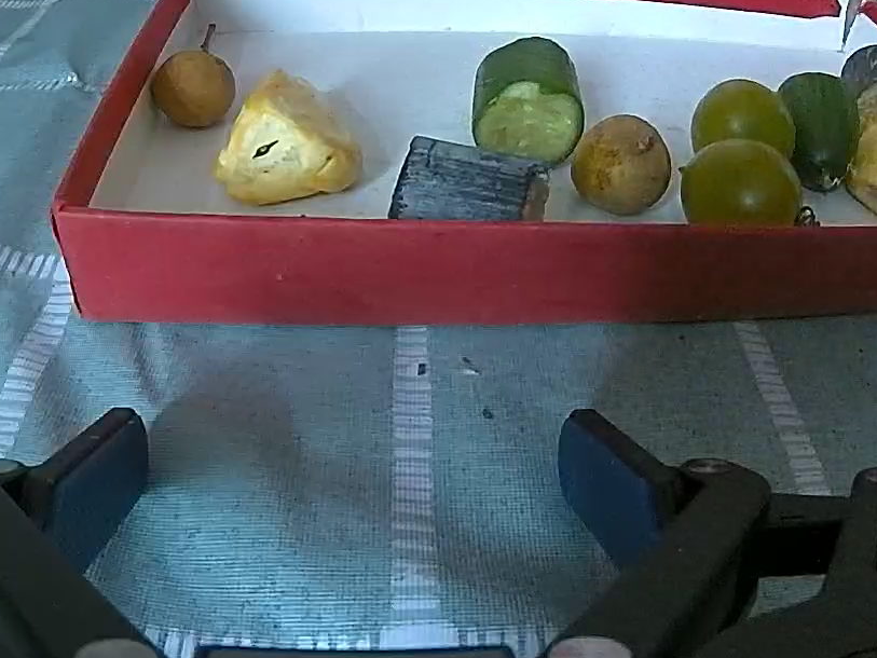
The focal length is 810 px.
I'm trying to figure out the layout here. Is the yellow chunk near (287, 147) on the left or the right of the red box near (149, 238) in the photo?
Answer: right
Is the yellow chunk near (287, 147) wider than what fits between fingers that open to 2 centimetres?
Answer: yes
